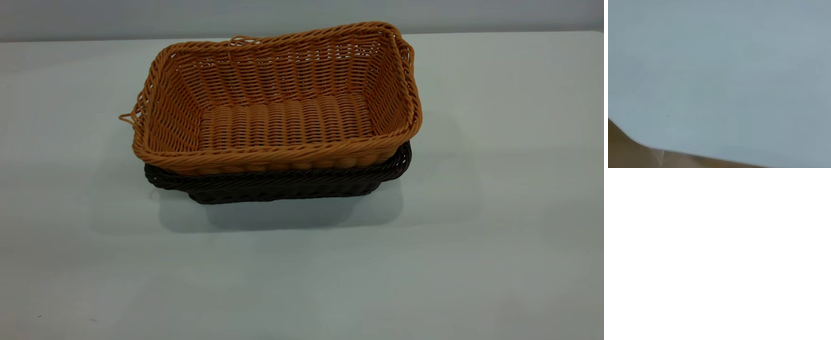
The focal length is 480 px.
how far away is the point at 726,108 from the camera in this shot 428 millimeters
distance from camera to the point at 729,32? 435 millimeters
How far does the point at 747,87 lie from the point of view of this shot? 430 millimeters
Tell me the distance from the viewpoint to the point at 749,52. 433 millimeters
